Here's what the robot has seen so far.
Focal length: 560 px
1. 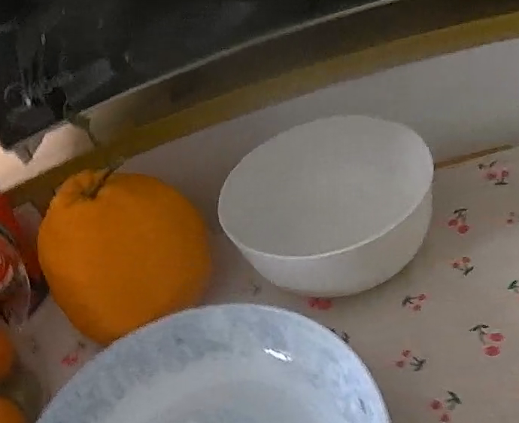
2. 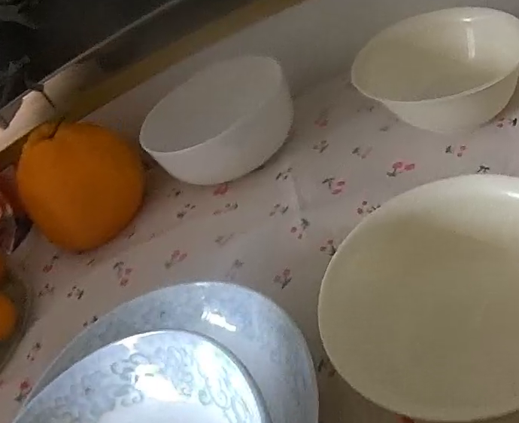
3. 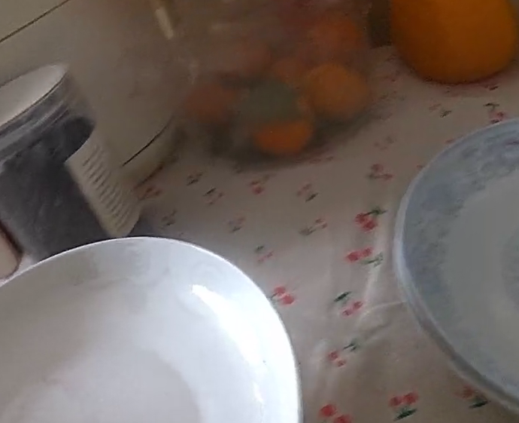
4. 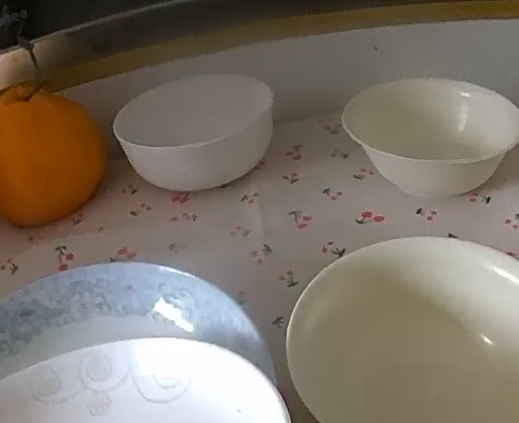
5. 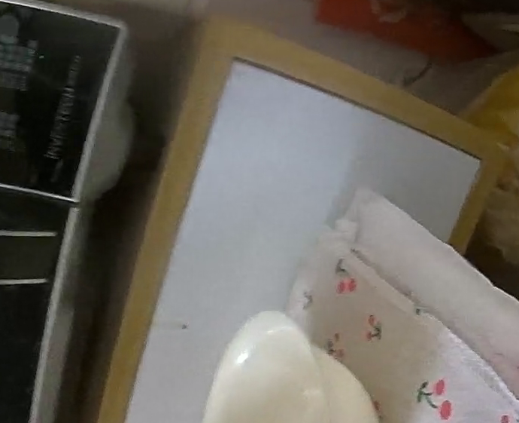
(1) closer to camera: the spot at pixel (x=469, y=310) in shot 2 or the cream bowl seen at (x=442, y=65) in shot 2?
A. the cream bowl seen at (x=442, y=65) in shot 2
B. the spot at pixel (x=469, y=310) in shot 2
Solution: B
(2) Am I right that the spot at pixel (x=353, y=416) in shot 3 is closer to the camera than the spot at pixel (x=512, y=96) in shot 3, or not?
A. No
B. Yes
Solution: B
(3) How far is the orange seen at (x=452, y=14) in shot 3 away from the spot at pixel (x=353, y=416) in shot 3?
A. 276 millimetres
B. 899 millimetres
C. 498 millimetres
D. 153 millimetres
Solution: A
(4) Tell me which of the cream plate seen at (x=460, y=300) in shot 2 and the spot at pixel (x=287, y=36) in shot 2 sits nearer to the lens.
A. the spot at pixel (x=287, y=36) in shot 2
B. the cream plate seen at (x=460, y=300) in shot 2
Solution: B
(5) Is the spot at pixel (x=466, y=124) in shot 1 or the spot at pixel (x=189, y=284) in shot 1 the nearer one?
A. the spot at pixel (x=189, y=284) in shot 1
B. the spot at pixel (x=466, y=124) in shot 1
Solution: A
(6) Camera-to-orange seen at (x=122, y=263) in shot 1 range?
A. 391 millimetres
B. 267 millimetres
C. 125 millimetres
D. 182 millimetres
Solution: B
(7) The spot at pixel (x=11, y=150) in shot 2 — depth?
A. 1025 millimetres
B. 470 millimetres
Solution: B
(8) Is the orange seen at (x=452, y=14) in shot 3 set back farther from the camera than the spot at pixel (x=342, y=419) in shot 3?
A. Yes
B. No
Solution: A
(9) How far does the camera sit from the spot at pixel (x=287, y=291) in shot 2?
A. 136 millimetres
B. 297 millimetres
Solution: B
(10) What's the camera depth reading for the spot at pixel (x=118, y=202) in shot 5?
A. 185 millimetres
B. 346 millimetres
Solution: B
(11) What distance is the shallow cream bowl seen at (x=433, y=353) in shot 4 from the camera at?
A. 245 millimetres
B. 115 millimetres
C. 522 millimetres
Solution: A
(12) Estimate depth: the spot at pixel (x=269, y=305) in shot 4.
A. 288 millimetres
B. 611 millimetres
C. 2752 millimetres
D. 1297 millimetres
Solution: A
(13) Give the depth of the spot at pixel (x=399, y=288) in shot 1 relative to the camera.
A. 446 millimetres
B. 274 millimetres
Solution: B
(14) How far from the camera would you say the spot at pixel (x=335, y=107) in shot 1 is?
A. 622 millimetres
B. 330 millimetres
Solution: B
